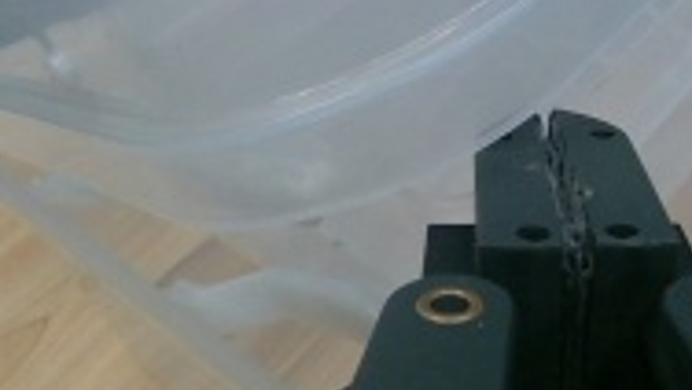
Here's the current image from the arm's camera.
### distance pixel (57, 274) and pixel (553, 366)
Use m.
0.265 metres

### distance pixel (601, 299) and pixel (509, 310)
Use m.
0.014 metres

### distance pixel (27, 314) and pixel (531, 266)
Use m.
0.261 metres

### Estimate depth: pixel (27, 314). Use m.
0.306 metres

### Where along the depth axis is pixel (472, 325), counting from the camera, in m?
0.073 metres

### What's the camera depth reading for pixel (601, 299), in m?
0.081 metres

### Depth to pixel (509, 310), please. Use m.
0.074 metres

